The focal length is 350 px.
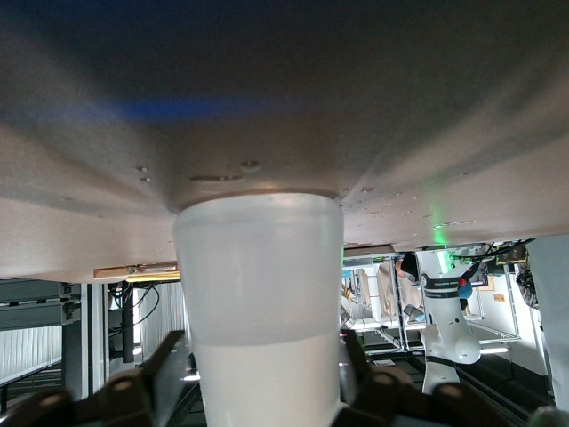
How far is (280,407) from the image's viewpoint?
0.119 meters

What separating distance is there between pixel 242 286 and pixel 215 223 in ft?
0.076

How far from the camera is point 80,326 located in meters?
0.915

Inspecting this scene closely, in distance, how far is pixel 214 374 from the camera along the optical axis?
123 millimetres

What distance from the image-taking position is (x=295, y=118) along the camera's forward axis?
0.209 feet

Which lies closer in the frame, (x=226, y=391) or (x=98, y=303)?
(x=226, y=391)

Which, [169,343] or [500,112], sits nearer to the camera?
[500,112]

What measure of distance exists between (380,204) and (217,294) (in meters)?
0.092

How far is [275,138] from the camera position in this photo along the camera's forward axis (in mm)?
72

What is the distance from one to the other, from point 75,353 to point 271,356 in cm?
99.6

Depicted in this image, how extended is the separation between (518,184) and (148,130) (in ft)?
0.505

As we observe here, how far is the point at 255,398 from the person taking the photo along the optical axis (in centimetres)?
11.8

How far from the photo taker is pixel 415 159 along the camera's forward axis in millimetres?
96

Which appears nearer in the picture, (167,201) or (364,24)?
(364,24)

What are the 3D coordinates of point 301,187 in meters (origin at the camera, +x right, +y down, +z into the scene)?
(0.005, -0.009, 0.117)

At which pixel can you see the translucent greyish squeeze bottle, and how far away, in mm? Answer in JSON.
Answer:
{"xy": [258, 311], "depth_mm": 116}

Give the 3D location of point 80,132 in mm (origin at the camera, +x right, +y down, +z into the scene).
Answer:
(-36, -15, 60)

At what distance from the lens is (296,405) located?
0.120 meters
